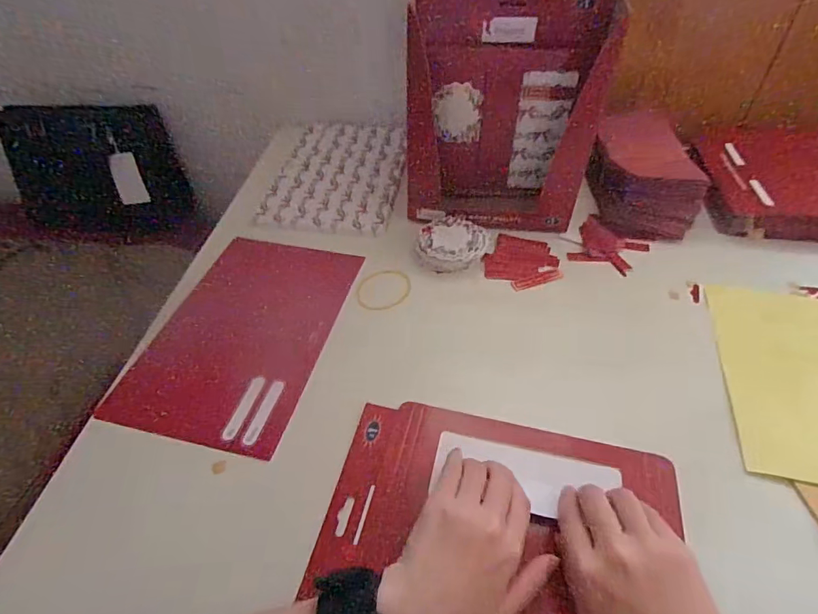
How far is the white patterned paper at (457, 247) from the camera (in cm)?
54.4
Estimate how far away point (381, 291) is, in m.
0.514
